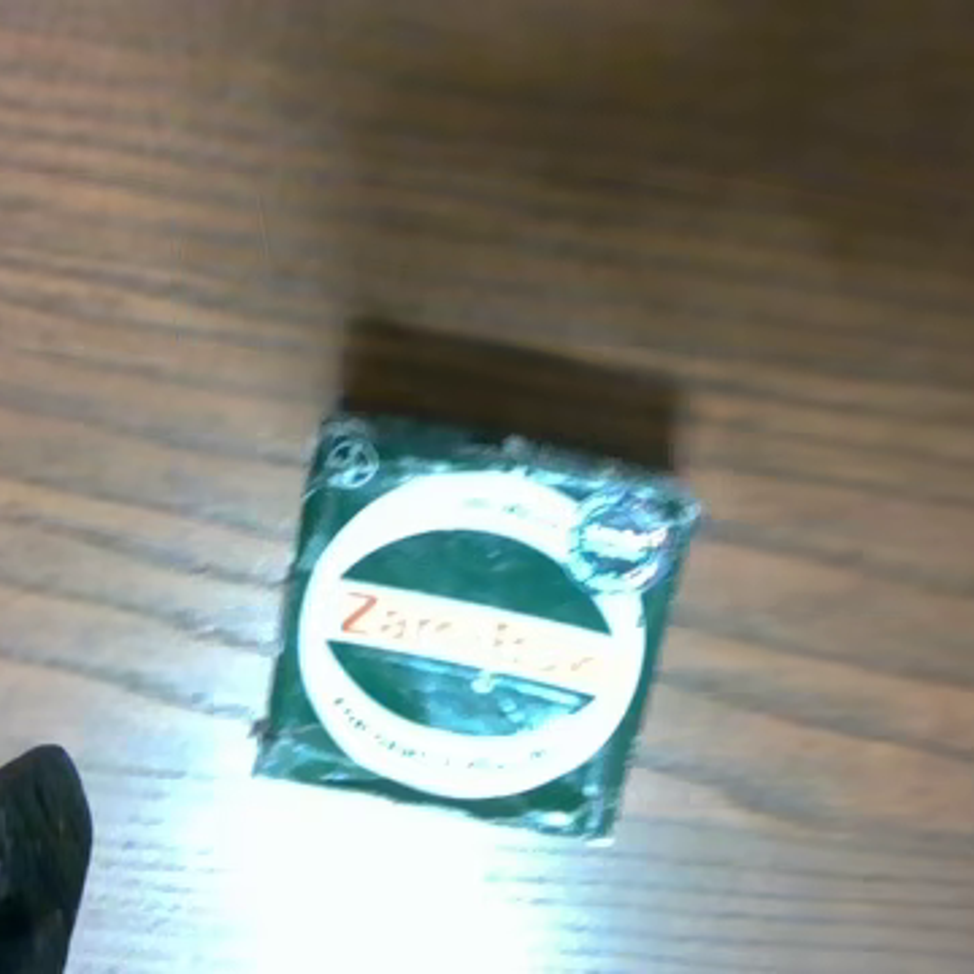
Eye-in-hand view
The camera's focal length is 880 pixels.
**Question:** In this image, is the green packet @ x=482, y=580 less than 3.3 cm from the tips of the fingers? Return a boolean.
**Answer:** false

